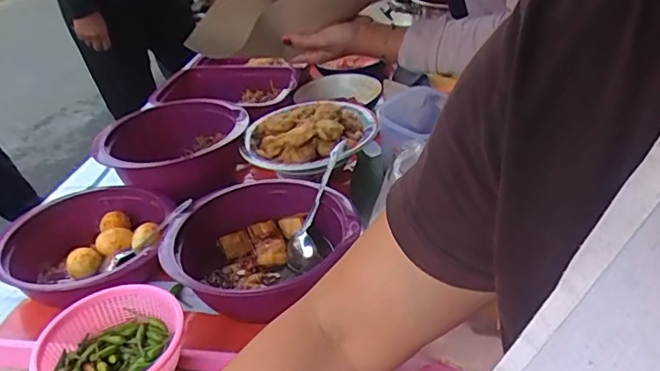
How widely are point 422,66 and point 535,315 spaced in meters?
0.473

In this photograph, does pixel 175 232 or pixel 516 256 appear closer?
pixel 516 256

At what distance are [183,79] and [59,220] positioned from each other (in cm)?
42.8

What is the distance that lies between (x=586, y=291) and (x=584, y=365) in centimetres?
3.2

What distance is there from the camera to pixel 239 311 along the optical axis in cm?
57.9

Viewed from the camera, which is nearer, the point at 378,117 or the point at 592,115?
the point at 592,115

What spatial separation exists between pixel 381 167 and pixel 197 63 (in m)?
0.538

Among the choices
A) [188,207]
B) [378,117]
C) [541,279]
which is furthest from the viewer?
[378,117]

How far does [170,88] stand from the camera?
1.046 meters

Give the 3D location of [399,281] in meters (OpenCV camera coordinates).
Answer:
(0.039, 0.053, 0.295)

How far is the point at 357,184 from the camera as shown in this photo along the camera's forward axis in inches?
30.86

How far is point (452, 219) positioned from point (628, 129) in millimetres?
93

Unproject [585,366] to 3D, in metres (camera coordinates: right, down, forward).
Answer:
(0.104, 0.074, 0.215)

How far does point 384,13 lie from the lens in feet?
3.997

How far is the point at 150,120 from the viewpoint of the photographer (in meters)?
0.895

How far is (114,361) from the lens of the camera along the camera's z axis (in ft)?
1.710

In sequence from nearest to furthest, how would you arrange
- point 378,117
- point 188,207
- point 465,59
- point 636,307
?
point 636,307
point 465,59
point 188,207
point 378,117

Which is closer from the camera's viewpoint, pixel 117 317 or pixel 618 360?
pixel 618 360

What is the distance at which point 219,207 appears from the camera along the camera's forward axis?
0.707 m

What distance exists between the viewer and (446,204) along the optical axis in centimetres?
26.2

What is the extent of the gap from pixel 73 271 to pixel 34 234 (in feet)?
0.330

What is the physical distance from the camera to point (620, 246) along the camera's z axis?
196mm

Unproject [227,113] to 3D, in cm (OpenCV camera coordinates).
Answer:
(-17.2, -12.0, 89.1)
